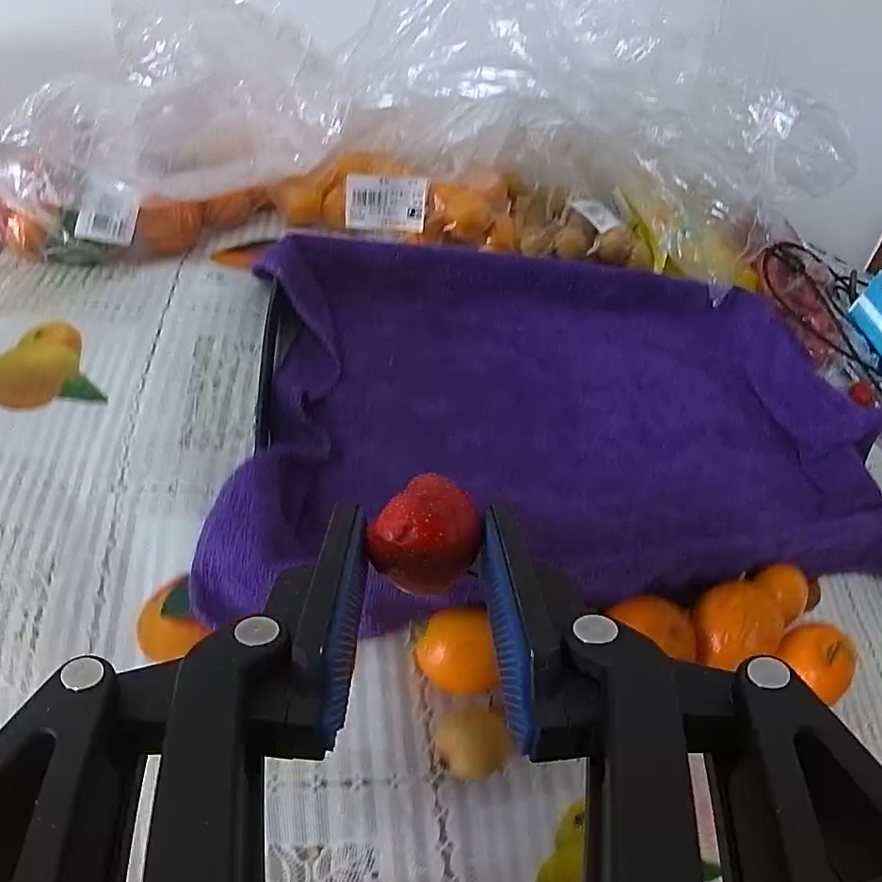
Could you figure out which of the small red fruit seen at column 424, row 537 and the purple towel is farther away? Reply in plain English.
the purple towel
